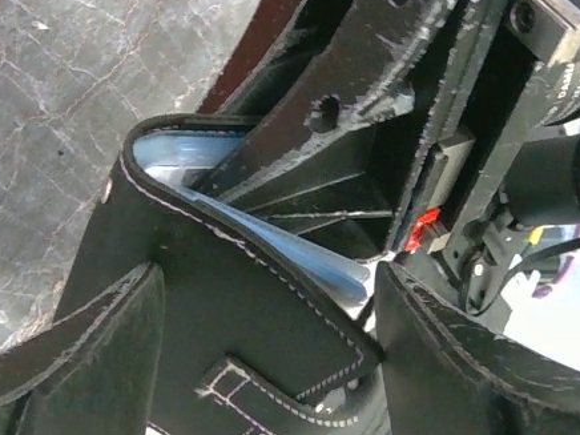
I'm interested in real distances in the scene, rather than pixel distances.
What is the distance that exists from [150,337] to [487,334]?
7.1cm

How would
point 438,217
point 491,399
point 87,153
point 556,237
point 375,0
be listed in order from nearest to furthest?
point 491,399 → point 375,0 → point 438,217 → point 87,153 → point 556,237

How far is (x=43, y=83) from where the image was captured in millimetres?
233

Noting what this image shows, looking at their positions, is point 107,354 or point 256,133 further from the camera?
point 256,133

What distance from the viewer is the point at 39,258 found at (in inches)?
9.04

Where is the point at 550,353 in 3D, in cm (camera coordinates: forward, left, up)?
(47.0, -20.9, -10.9)

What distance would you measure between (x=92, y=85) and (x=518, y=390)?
0.224m

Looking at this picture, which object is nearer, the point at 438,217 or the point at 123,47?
the point at 438,217

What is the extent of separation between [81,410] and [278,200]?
3.38 inches

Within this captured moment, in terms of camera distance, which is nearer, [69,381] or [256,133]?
[69,381]

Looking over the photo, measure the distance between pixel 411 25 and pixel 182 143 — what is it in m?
0.063

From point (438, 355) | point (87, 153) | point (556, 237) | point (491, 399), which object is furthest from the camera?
point (556, 237)

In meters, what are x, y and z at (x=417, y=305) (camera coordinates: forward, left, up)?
(0.111, -0.024, -0.017)

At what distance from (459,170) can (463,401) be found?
0.288 ft

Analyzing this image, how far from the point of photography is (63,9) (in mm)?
240

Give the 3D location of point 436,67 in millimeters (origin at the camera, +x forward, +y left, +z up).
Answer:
(121, -31, 32)

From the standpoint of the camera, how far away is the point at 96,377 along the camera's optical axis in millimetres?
89

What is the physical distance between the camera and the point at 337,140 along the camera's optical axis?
0.146 m

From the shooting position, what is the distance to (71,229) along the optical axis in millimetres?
238

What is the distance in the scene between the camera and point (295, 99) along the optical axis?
13.6 centimetres

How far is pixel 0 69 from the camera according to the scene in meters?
0.224

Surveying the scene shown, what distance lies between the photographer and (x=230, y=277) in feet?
0.429

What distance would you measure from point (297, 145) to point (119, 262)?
2.02 inches
